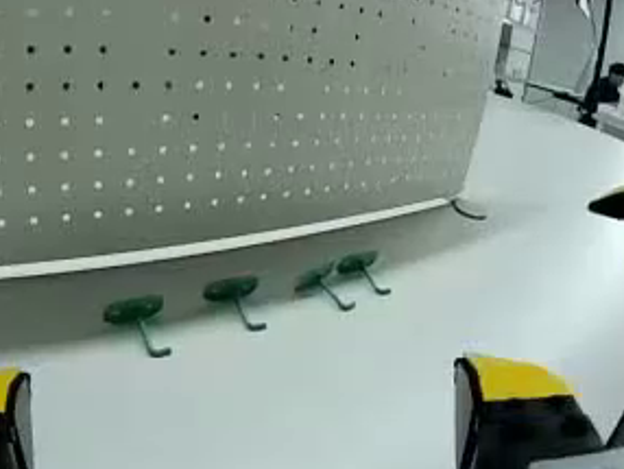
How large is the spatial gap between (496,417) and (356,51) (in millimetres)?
386

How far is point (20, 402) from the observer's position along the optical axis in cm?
8.8

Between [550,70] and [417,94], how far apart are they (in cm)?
515.1

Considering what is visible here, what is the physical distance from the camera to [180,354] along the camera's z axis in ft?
0.977

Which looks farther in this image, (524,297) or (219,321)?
(524,297)

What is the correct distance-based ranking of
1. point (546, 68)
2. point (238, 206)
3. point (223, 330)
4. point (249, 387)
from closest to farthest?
point (249, 387) < point (223, 330) < point (238, 206) < point (546, 68)

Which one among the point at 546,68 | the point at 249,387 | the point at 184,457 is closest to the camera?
the point at 184,457

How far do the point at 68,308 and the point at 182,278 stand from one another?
3.96 inches

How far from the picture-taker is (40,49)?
24.5cm

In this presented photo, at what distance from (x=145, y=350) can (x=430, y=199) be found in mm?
435

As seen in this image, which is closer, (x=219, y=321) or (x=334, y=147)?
(x=219, y=321)

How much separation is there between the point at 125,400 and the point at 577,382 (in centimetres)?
34.7

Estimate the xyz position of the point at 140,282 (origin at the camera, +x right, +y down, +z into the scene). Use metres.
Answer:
(-0.136, 0.042, 0.353)

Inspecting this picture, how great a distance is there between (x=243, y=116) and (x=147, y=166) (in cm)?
9.1

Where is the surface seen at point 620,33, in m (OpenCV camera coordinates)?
(3.739, -2.078, 4.139)

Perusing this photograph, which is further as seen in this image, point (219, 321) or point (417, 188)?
point (417, 188)

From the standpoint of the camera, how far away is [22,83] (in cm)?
24.9

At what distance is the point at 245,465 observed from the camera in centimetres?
23.3

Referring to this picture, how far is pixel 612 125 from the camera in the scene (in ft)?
9.825

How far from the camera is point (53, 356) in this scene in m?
0.261

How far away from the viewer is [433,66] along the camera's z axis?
1.600ft

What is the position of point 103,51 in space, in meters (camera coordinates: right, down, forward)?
(-0.142, -0.124, 0.276)

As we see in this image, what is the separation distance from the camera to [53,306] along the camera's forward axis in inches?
11.83
